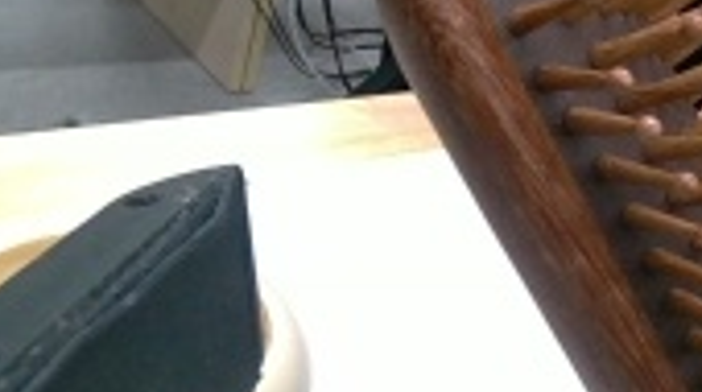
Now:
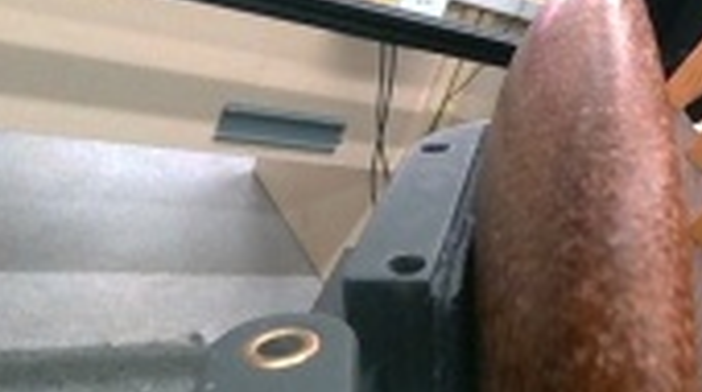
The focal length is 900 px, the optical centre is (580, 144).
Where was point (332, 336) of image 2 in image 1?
on the gripper
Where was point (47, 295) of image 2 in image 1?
out of view
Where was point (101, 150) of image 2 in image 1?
out of view
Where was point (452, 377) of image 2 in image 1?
on the gripper
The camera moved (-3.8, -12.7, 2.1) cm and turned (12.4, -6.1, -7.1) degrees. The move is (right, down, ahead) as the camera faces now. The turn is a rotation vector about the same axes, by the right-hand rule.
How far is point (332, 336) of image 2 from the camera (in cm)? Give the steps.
Same point in image 1: it moves with the camera, so can't triangulate
Depth by eye ≈ 7.4 cm
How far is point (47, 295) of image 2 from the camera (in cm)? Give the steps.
Same point in image 1: out of view, so can't triangulate
Depth by eye ≈ 144.5 cm
